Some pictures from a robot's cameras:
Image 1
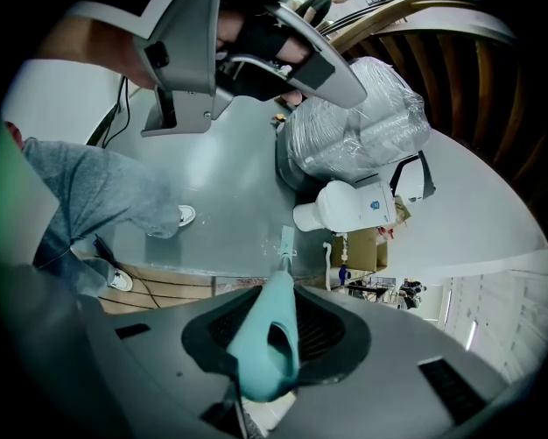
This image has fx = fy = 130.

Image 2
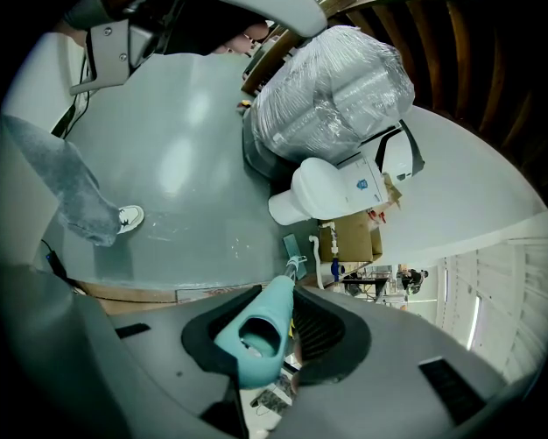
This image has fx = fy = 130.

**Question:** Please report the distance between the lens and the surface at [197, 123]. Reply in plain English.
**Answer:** Depth: 0.87 meters.

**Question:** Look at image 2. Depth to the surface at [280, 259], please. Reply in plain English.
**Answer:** 1.10 meters, roughly.

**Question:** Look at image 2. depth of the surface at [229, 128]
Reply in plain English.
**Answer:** It's 1.07 meters away.

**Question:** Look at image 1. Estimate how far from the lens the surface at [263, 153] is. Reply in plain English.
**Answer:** It's roughly 1.25 meters from the lens.

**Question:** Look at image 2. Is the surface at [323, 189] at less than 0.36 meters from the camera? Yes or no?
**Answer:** no

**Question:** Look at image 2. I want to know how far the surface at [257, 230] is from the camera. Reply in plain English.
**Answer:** Close to 1.03 meters.

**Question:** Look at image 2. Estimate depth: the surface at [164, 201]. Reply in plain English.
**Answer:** Roughly 0.65 meters.

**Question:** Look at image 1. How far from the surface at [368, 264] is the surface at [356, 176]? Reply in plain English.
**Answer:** Straight line: 0.95 meters.

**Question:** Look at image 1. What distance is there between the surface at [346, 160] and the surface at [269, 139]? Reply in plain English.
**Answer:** 0.85 meters

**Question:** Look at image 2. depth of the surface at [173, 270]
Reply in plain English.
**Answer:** Roughly 0.61 meters.

